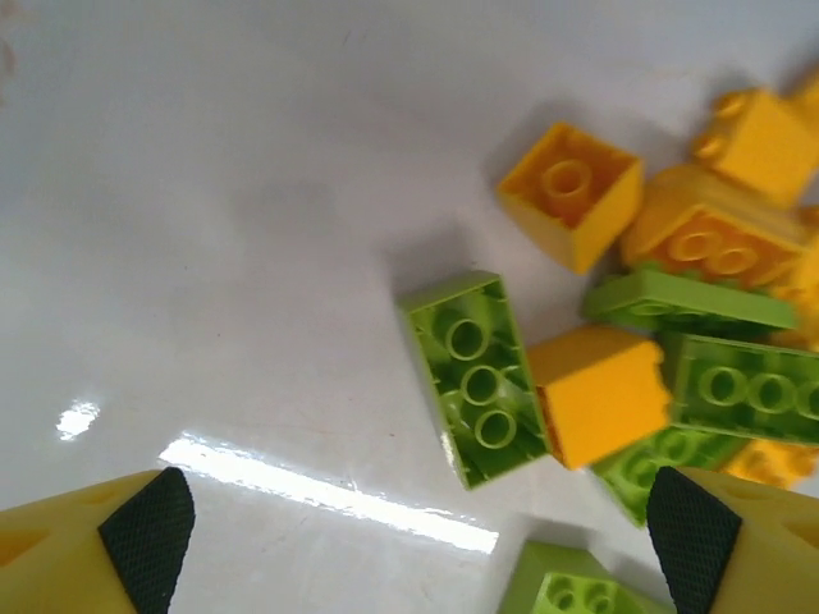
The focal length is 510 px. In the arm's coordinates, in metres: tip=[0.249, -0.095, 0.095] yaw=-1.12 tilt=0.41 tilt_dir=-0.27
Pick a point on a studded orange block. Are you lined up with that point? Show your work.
Studded orange block: at (602, 390)
Spot straight below the gripper: (352, 376)
Gap right in the picture ≈ 0.073 m
Gap up in the picture ≈ -0.002 m
Picture right, in the arm's axes = (cos(yaw), sin(yaw)) = (cos(-1.12), sin(-1.12)) = (0.436, -0.900)
Picture up, in the arm's axes = (-sin(yaw), cos(yaw)) = (0.900, 0.436)
Move = gap right · picture right + gap up · picture up = 0.073 · (0.436, -0.900) + (-0.002) · (0.900, 0.436) = (0.030, -0.067) m
Target = tip + move = (0.249, -0.095) + (0.030, -0.067) = (0.279, -0.162) m
Length of the move = √(0.030² + (-0.067)²) = 0.073 m
Lined up (within 0.02 m)? 0.073 ≥ 0.02, so no
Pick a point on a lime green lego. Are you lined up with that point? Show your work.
Lime green lego: at (630, 470)
Spot straight below the gripper: (352, 376)
Gap right in the picture ≈ 0.103 m
Gap up in the picture ≈ -0.043 m
Picture right, in the arm's axes = (cos(yaw), sin(yaw)) = (cos(-1.12), sin(-1.12)) = (0.436, -0.900)
Picture up, in the arm's axes = (-sin(yaw), cos(yaw)) = (0.900, 0.436)
Move = gap right · picture right + gap up · picture up = 0.103 · (0.436, -0.900) + (-0.043) · (0.900, 0.436) = (0.006, -0.111) m
Target = tip + move = (0.249, -0.095) + (0.006, -0.111) = (0.255, -0.206) m
Length of the move = √(0.006² + (-0.111)²) = 0.111 m
Lined up (within 0.02 m)? 0.111 ≥ 0.02, so no
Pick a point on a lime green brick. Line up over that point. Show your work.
Lime green brick: at (556, 581)
Spot straight below the gripper: (352, 376)
Gap right in the picture ≈ 0.069 m
Gap up in the picture ≈ -0.078 m
Picture right, in the arm's axes = (cos(yaw), sin(yaw)) = (cos(-1.12), sin(-1.12)) = (0.436, -0.900)
Picture up, in the arm's axes = (-sin(yaw), cos(yaw)) = (0.900, 0.436)
Move = gap right · picture right + gap up · picture up = 0.069 · (0.436, -0.900) + (-0.078) · (0.900, 0.436) = (-0.040, -0.096) m
Target = tip + move = (0.249, -0.095) + (-0.040, -0.096) = (0.209, -0.191) m
Length of the move = √((-0.040)² + (-0.096)²) = 0.104 m
Lined up before the move (within 0.02 m)? 0.104 ≥ 0.02, so no
